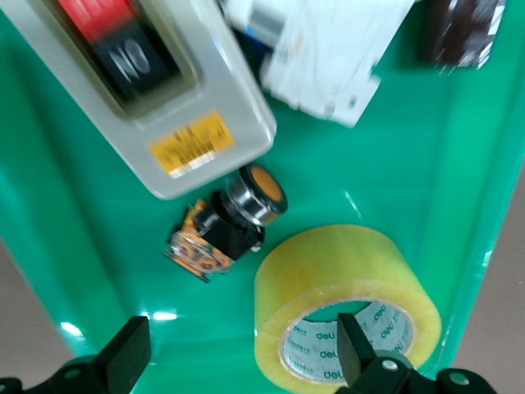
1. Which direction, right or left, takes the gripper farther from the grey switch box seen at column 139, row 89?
right
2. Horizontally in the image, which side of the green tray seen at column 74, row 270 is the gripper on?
right
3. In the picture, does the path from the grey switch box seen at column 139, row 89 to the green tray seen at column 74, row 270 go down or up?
down
